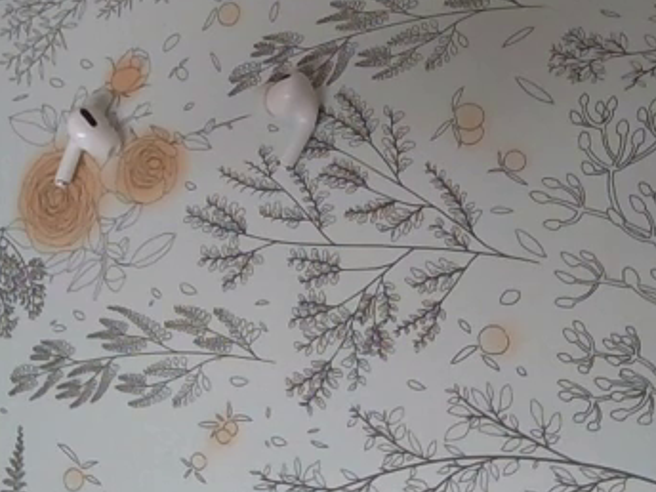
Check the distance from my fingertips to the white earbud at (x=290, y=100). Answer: 6.5 inches
